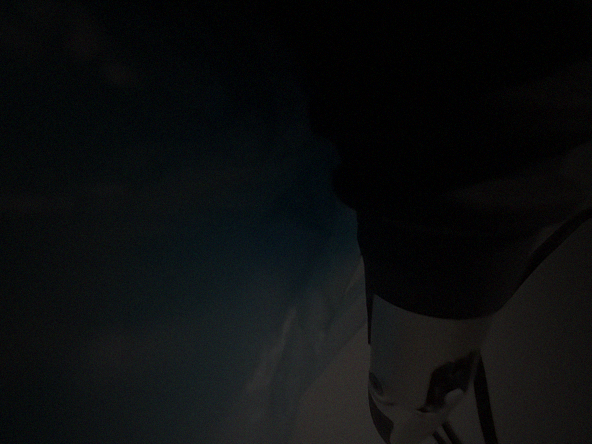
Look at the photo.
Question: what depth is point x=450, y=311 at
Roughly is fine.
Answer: 140mm

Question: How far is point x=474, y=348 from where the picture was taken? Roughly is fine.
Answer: 156mm

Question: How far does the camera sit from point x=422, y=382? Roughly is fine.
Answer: 152mm

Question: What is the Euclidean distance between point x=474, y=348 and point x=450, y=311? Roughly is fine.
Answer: 37mm

